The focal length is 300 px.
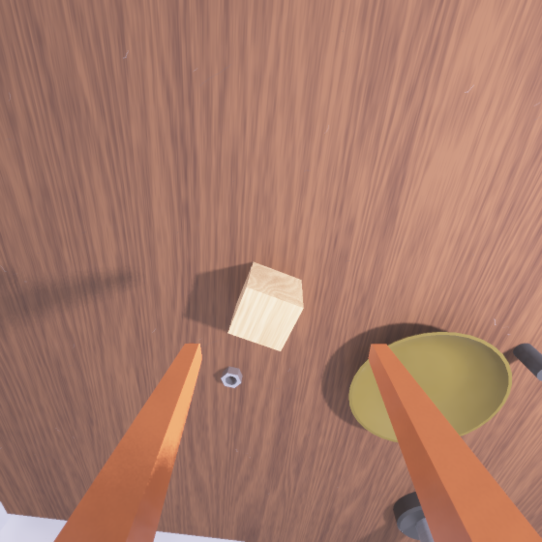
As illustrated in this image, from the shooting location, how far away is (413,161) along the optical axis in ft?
0.731

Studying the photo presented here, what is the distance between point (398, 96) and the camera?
0.205 m

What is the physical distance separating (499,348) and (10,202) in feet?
1.546

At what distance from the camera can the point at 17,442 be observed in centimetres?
40.6

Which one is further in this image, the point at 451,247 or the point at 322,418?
the point at 322,418

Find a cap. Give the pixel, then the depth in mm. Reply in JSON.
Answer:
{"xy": [529, 358], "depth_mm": 274}

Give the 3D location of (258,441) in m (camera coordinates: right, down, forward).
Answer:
(-0.015, 0.216, 0.376)

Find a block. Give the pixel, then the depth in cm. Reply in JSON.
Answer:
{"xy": [267, 307], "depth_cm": 23.1}

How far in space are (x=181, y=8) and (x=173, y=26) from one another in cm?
1.1

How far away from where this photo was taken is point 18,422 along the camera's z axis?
386 millimetres

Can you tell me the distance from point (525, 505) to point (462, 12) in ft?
1.879

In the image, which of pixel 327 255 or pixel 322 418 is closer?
pixel 327 255

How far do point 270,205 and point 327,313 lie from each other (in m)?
0.117

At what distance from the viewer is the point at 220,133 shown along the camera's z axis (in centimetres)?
22.2

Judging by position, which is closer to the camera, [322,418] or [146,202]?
[146,202]

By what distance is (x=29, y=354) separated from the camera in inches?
13.09

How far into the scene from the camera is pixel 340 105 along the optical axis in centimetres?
21.0

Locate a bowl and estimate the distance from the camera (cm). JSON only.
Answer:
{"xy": [446, 377], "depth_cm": 30.8}

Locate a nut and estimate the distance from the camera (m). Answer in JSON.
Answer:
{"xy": [231, 380], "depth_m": 0.326}

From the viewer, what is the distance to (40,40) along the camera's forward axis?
7.99 inches

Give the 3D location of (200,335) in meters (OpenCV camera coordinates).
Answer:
(-0.072, 0.066, 0.307)
